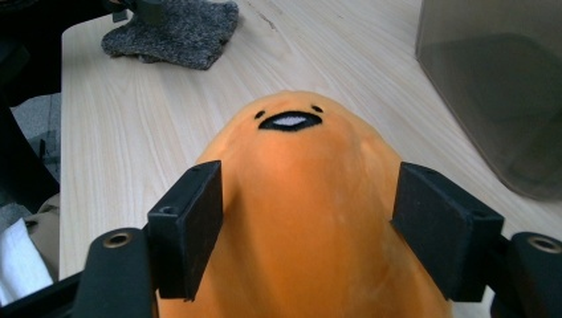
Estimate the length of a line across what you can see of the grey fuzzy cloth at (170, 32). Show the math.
Real size ~ 14.1 cm
Endpoints: (112, 30), (231, 36)
Apparent size = sqrt((231 - 112)**2 + (36 - 30)**2) = 119 px
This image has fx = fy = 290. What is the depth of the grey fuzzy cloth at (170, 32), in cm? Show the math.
Distance = focal length * real size / apparent size = 290 * 14.1 / 119 = 34.4 cm
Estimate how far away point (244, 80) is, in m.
0.31
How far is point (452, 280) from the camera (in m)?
0.07
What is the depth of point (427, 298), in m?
0.09
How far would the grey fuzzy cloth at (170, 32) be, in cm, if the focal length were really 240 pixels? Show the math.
Distance = focal length * real size / apparent size = 240 * 14.1 / 119 = 28.4 cm
